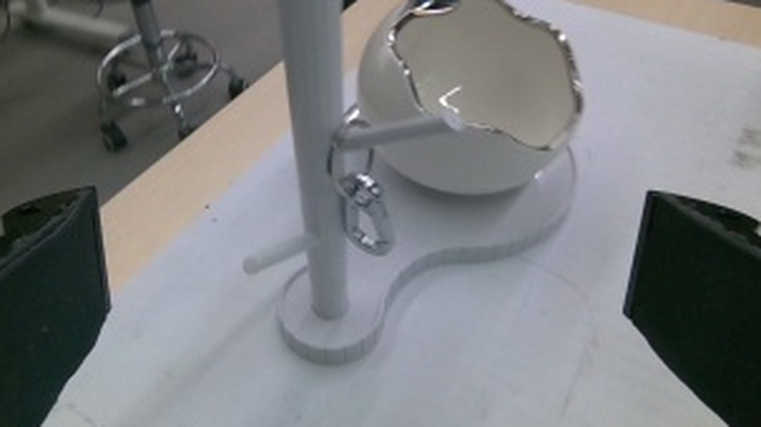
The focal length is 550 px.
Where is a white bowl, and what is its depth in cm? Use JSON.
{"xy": [460, 56], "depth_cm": 37.1}
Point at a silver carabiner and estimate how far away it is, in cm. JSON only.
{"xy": [360, 187], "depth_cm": 21.9}
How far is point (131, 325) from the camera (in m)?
0.31
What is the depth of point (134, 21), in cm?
180.1
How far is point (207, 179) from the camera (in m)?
0.42
